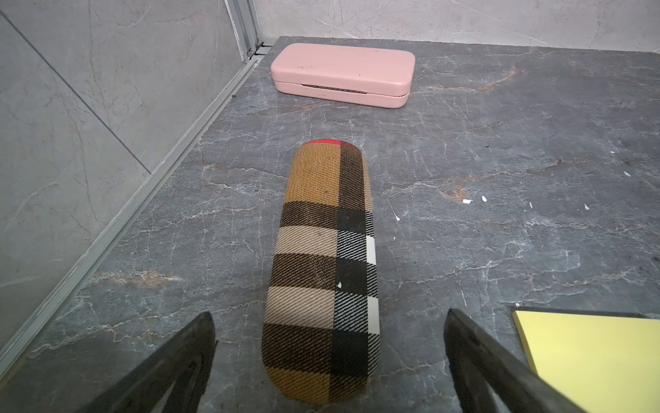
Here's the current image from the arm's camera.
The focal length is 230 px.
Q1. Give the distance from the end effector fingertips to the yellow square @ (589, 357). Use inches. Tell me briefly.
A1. The yellow square @ (589, 357) sits 5.5in from the gripper's fingertips.

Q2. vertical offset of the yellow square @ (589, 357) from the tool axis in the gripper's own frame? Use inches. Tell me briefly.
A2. The gripper should go 1.4in down.

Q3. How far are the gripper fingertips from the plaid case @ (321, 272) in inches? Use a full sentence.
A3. The straight-line distance between the gripper tips and the plaid case @ (321, 272) is 1.1in.

